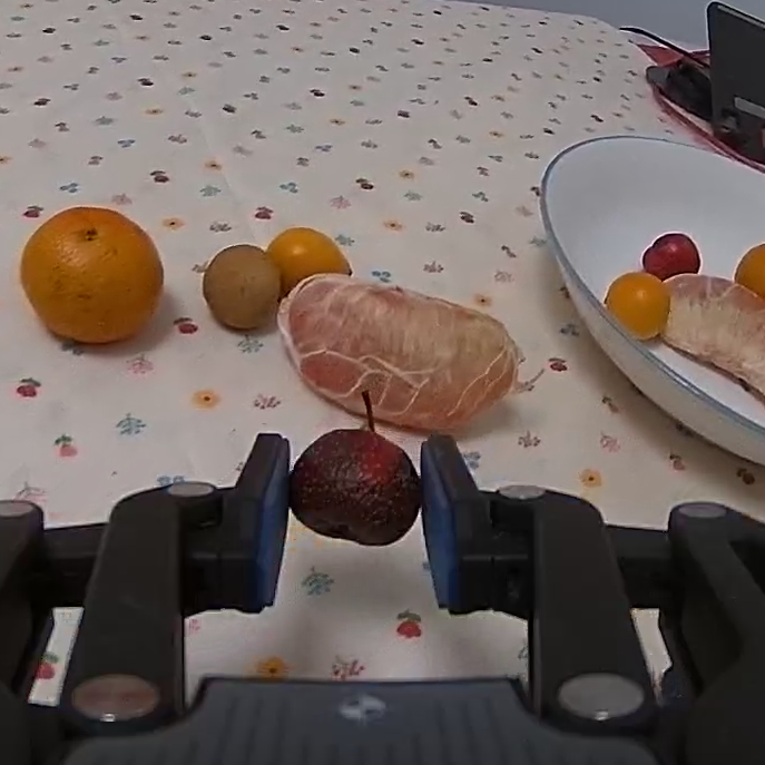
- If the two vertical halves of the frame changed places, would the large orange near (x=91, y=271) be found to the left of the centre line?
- no
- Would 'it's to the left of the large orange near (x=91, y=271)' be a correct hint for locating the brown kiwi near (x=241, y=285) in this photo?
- no
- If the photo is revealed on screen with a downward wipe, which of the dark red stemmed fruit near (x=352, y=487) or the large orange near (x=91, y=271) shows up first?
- the large orange
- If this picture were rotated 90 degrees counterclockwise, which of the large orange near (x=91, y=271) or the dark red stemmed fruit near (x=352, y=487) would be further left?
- the large orange
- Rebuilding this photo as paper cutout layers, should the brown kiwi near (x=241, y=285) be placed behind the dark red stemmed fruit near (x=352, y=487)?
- yes
